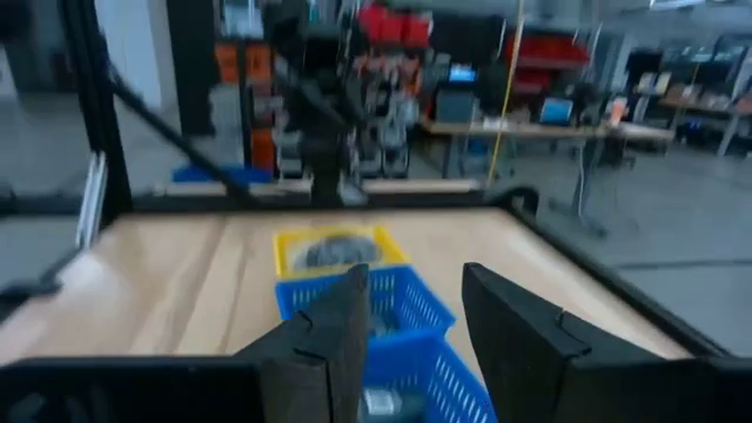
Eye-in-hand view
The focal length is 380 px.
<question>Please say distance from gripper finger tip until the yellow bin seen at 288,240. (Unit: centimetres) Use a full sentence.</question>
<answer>Measured from the fingertips, the yellow bin seen at 288,240 is 41.0 centimetres away.</answer>
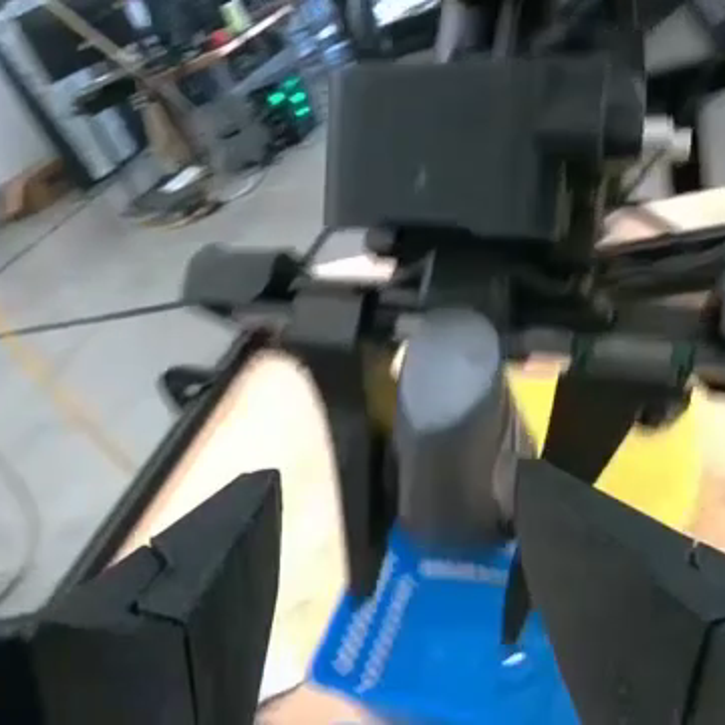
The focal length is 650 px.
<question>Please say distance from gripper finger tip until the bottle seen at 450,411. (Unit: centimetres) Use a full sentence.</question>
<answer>Measured from the fingertips, the bottle seen at 450,411 is 2.8 centimetres away.</answer>
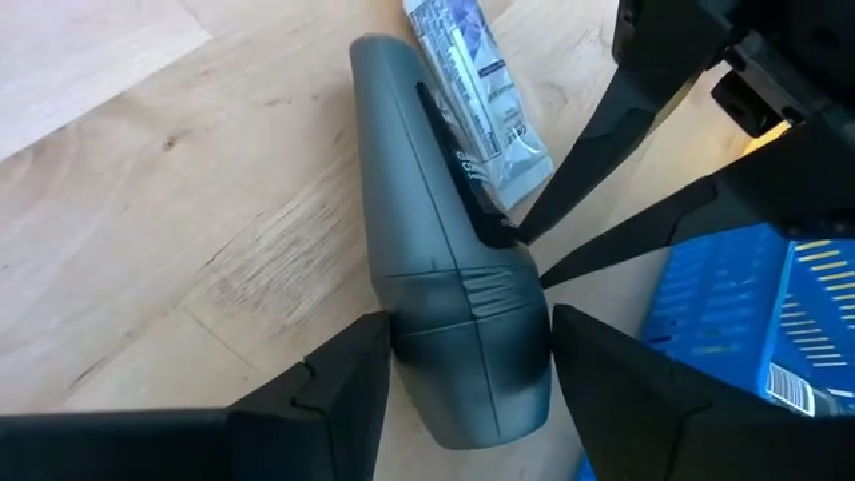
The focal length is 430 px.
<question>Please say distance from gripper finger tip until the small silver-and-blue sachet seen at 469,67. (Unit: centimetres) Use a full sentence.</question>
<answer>Measured from the fingertips, the small silver-and-blue sachet seen at 469,67 is 9.2 centimetres away.</answer>
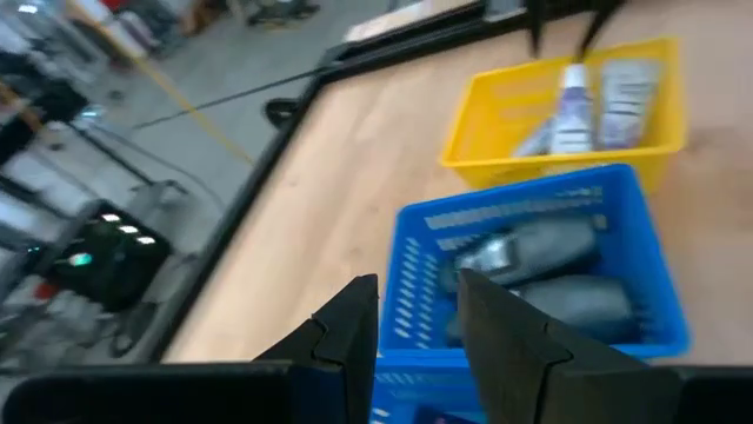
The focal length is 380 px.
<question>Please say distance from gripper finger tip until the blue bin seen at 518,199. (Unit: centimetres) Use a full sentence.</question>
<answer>Measured from the fingertips, the blue bin seen at 518,199 is 16.8 centimetres away.</answer>
